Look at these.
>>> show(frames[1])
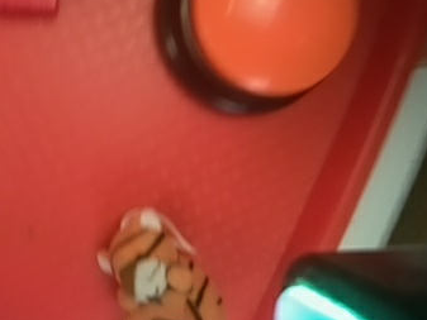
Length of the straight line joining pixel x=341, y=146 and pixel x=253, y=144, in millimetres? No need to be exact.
In the real scene, pixel x=341, y=146 and pixel x=253, y=144 are separated by 46 millimeters, point to point.
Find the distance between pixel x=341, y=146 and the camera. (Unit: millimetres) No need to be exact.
The scene depth at pixel x=341, y=146 is 227 millimeters.
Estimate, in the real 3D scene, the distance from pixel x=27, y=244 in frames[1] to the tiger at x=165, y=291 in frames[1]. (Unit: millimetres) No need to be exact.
Taking depth into account, pixel x=27, y=244 in frames[1] and the tiger at x=165, y=291 in frames[1] are 69 millimeters apart.
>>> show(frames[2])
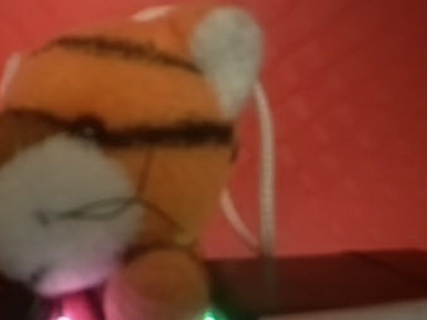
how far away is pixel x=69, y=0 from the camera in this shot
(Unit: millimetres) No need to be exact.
The estimated depth of pixel x=69, y=0 from the camera is 88 millimeters.
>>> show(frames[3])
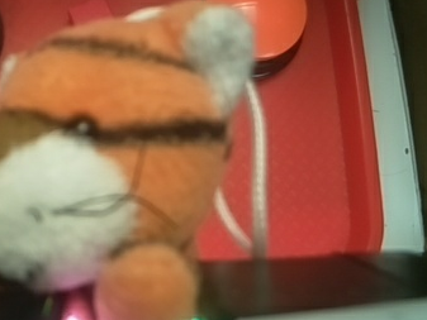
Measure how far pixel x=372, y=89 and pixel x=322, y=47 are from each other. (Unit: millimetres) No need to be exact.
The estimated distance from pixel x=322, y=47 to pixel x=372, y=89 is 53 millimeters.
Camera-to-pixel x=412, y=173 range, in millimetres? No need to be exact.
The picture puts pixel x=412, y=173 at a depth of 360 millimeters.
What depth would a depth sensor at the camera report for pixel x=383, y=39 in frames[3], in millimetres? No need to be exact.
From where the picture was taken, pixel x=383, y=39 in frames[3] is about 359 millimeters away.
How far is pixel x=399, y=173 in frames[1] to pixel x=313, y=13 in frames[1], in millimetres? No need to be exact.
The estimated distance from pixel x=313, y=13 in frames[1] to pixel x=399, y=173 in frames[1] is 119 millimeters.
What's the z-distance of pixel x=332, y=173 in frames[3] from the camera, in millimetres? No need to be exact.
The range from the camera to pixel x=332, y=173 in frames[3] is 335 millimeters.
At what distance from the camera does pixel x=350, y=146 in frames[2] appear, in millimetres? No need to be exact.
The z-distance from the camera to pixel x=350, y=146 in frames[2] is 116 millimeters.
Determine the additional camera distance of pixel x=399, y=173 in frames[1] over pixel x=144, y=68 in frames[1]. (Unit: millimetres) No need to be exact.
The camera's distance to pixel x=399, y=173 in frames[1] is greater than its distance to pixel x=144, y=68 in frames[1] by 63 millimeters.
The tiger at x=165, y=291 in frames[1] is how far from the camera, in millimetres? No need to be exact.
The picture puts the tiger at x=165, y=291 in frames[1] at a depth of 179 millimeters.
